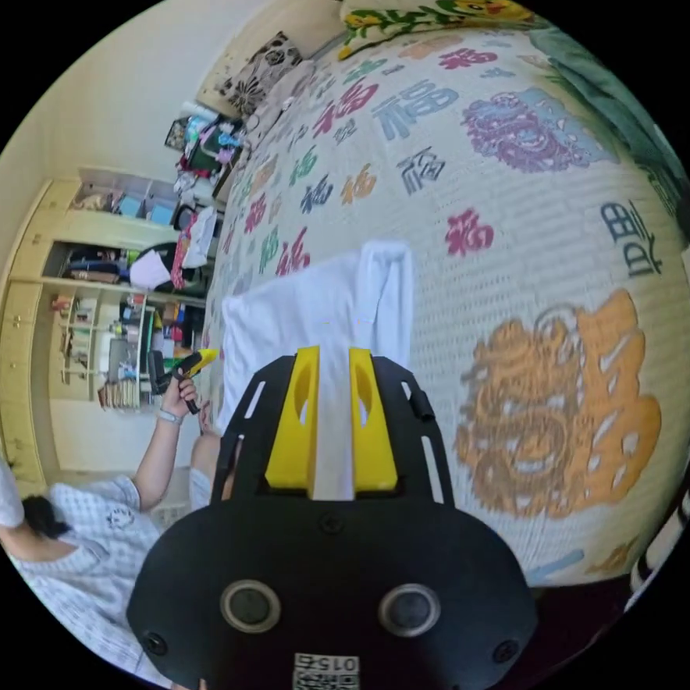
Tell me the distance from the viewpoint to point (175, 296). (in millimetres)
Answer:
1900 mm
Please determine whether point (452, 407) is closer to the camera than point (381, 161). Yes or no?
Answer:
yes
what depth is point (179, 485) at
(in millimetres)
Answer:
1721 mm
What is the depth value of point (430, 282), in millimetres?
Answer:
196 mm
